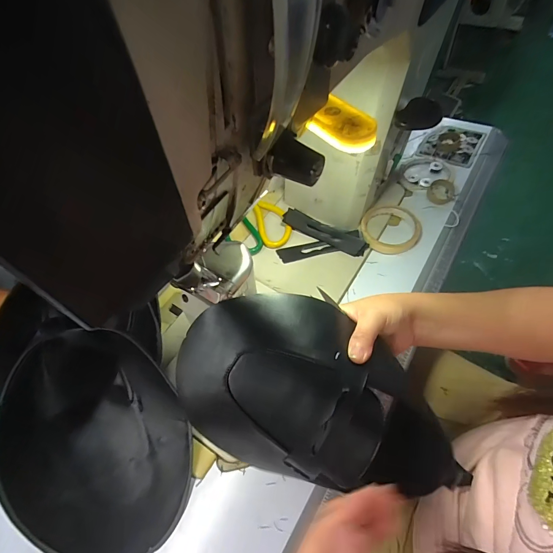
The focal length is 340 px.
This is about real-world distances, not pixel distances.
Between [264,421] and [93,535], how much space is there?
226 mm

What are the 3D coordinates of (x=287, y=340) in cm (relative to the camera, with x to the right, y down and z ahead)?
(0.9, 5.4, 28.5)

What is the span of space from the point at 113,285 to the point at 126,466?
0.206m

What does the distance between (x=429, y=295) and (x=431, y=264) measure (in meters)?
0.176

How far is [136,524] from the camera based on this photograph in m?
0.348

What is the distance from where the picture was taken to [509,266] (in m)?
1.333

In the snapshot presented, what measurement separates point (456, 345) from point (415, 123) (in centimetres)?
23.9

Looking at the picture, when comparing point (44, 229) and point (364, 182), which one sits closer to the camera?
point (44, 229)

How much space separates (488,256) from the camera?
136.0 cm

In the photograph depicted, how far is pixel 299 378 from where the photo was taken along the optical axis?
0.283m

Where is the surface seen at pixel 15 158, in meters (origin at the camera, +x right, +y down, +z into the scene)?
(-0.200, -0.091, 0.257)

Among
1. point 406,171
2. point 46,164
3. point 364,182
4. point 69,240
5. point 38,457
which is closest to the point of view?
point 46,164

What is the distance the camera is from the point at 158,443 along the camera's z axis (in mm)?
377

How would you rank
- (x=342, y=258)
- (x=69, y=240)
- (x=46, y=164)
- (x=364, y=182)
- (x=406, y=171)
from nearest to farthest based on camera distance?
(x=46, y=164) → (x=69, y=240) → (x=364, y=182) → (x=342, y=258) → (x=406, y=171)

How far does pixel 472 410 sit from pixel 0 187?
1.992 feet

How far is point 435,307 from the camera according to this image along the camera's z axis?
34.2cm

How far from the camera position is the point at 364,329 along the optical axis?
296mm

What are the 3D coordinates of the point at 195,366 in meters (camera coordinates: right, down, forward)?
(-0.069, 0.077, 0.286)

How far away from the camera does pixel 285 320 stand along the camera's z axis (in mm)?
290

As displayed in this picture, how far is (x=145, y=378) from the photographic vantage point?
1.281 feet

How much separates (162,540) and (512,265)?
1477 millimetres

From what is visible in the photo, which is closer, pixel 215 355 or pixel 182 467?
pixel 215 355

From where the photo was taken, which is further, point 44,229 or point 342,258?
point 342,258
